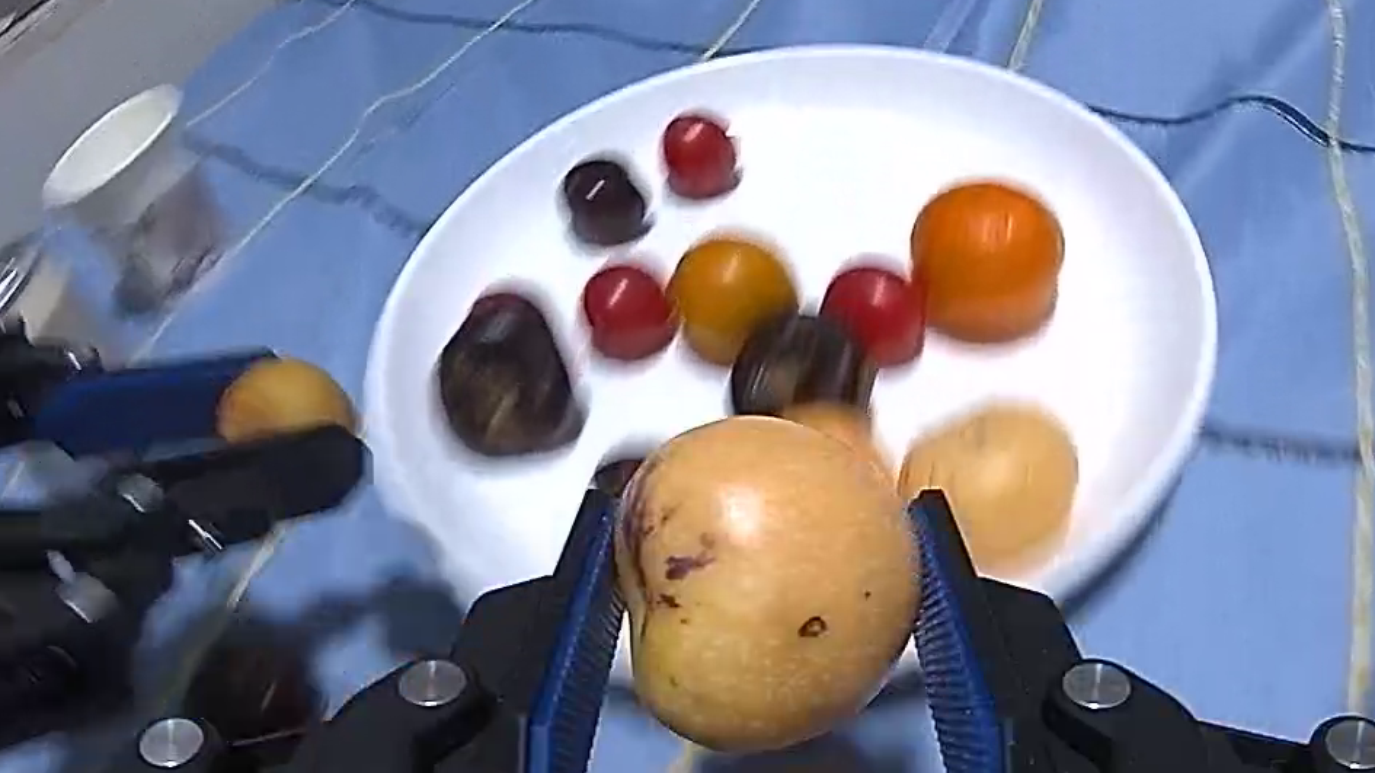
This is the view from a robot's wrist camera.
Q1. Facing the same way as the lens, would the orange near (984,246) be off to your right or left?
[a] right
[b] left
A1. [a] right

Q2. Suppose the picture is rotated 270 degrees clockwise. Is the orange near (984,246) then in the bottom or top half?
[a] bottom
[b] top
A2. [b] top

